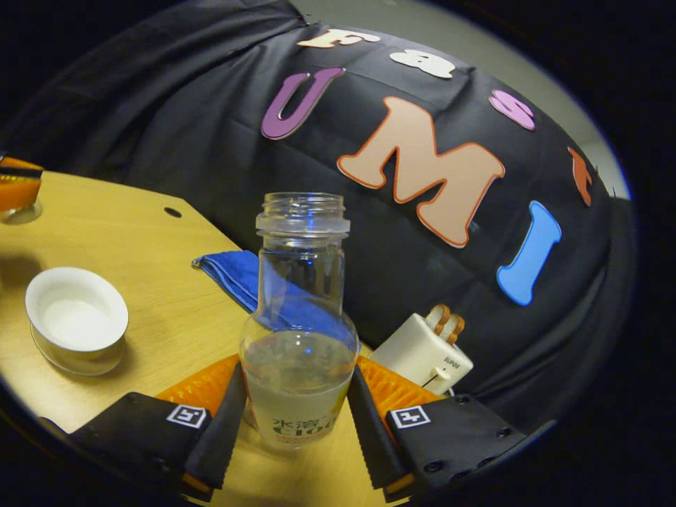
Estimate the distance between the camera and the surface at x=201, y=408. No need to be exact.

2 inches

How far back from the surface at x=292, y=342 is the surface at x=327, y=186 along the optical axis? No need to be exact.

18 inches

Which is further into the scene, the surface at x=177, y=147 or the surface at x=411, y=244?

the surface at x=177, y=147

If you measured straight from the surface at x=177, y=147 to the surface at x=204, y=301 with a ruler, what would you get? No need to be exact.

30 inches

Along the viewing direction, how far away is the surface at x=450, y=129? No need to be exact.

18 inches

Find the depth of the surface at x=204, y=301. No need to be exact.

12 inches

